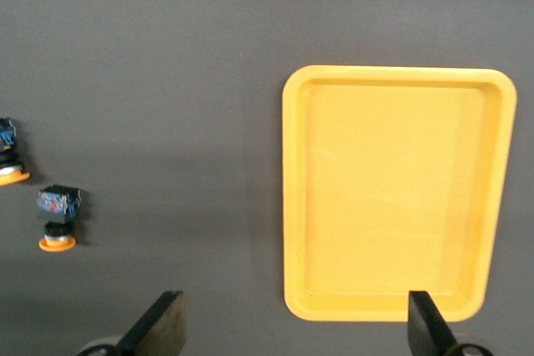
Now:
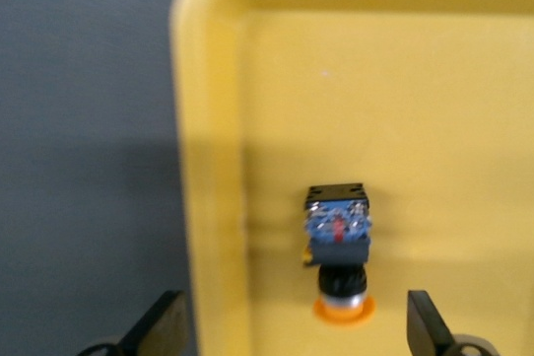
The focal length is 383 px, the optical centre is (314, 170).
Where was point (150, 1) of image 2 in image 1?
[262, 79]
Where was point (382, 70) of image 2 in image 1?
[370, 111]
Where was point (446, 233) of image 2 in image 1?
[402, 187]
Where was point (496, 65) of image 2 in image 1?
[422, 108]
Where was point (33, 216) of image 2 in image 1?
[192, 183]
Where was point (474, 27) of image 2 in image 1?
[412, 91]
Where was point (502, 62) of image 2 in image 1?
[425, 107]
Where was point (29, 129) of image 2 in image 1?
[195, 139]
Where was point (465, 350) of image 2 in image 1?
on the gripper
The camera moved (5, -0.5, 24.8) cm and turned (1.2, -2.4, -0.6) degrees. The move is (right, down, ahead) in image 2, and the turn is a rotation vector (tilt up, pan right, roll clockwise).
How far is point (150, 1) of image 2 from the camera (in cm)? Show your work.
In image 1: (262, 79)
Lens distortion: small
With the camera's turn undone = (262, 79) rotated by (-1.2, 2.4, 0.6) degrees = (279, 87)
Disparity in x = 279 - 150 = 129 px
Pixels from centre = 279 - 314 = -35 px
Depth = (focal length × move right - pixels from centre × move ahead) / disparity = (383 × 5 - (-35) × 24.8) / 129 = (1915 - (-868)) / 129 = 2783 / 129 = 21.6 cm
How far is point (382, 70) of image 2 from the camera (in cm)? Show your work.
In image 1: (370, 111)
Lens distortion: small
With the camera's turn undone = (370, 111) rotated by (-1.2, 2.4, 0.6) degrees = (387, 119)
Disparity in y = 119 - 70 = 49 px
Pixels from centre = 119 - 170 = -51 px
Depth = (focal length × move down - pixels from centre × move ahead) / disparity = (383 × (-0.5) - (-51) × 24.8) / 49 = (-191.5 - (-1264.8)) / 49 = 1073.3 / 49 = 21.9 cm
